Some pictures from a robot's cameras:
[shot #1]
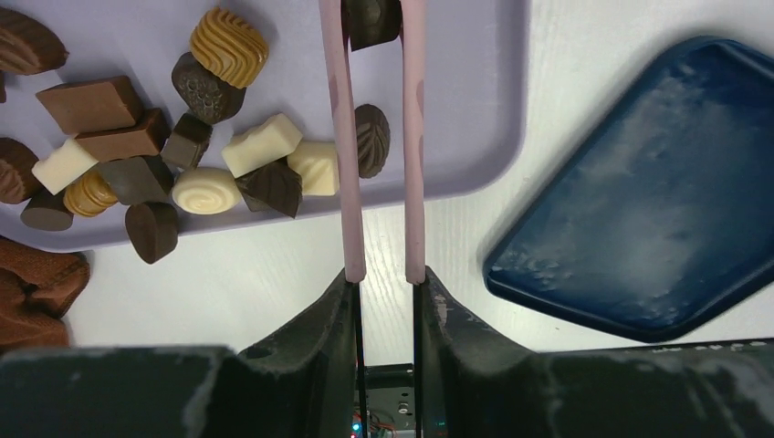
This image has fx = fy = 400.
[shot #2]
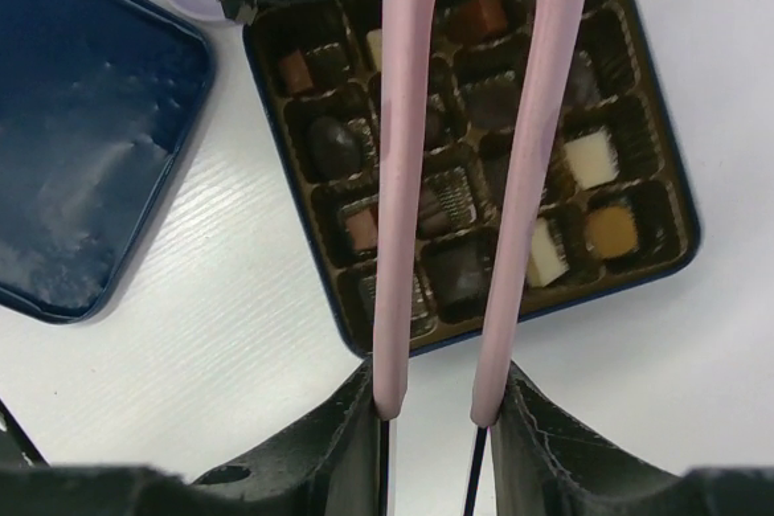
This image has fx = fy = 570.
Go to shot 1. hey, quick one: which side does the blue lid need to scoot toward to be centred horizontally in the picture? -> left
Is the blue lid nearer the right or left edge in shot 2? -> left
